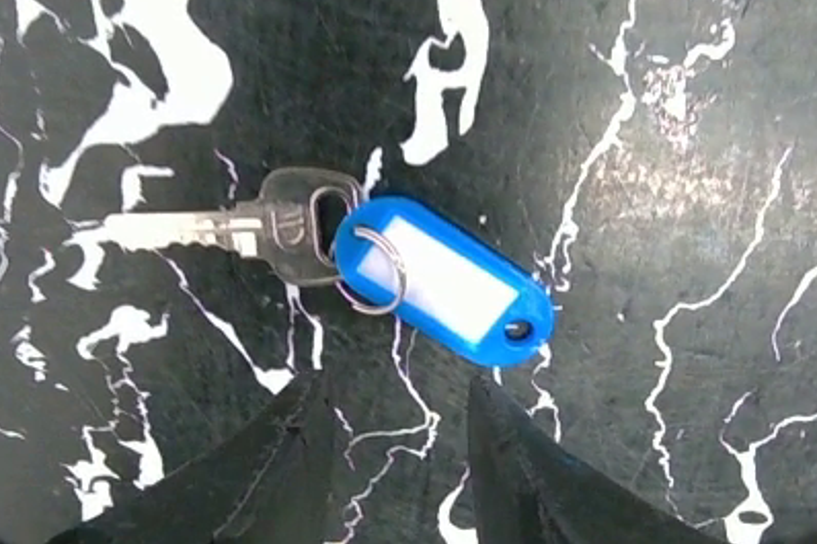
(1) If this shot were printed on clear film and looked at from the back, would the white label at (448, 276) appear on the left or right of the small grey metal key at (204, 230)?
[1] right
[2] left
Solution: [2]
(2) Would a gripper starting at the left edge of the image have more or less risk of hitting the small grey metal key at (204, 230) than one at the right edge?
[1] more
[2] less
Solution: [1]
